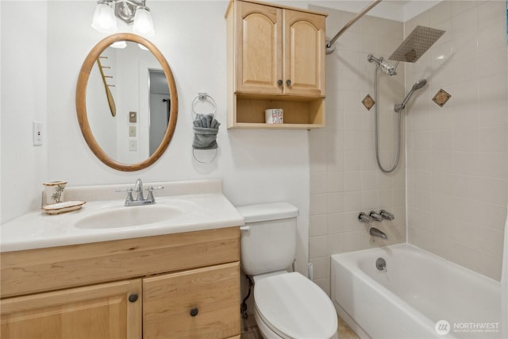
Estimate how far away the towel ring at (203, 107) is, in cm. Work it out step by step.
Opposite edges: (197, 93), (215, 118)
Actual size ~ 19.0 cm
Apparent size = sqrt((215 - 197)**2 + (118 - 93)**2) = 31 px
Focal length ~ 240 px
Depth = focal length * actual size / apparent size = 240 * 19.0 / 31 = 147.1 cm
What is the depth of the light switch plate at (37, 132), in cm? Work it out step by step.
Opposite edges: (37, 121), (37, 146)
Actual size ~ 12.4 cm
Apparent size = 146 - 121 = 25 px
Depth = focal length * actual size / apparent size = 240 * 12.4 / 25 = 119.0 cm
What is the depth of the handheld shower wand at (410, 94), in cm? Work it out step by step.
Opposite edges: (425, 78), (395, 111)
Actual size ~ 33.2 cm
Apparent size = sqrt((425 - 395)**2 + (111 - 78)**2) = 45 px
Depth = focal length * actual size / apparent size = 240 * 33.2 / 45 = 177.1 cm
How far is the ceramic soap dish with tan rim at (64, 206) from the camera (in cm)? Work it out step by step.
Opposite edges: (43, 211), (85, 203)
Actual size ~ 20.2 cm
Apparent size = sqrt((85 - 43)**2 + (211 - 203)**2) = 43 px
Depth = focal length * actual size / apparent size = 240 * 20.2 / 43 = 112.7 cm
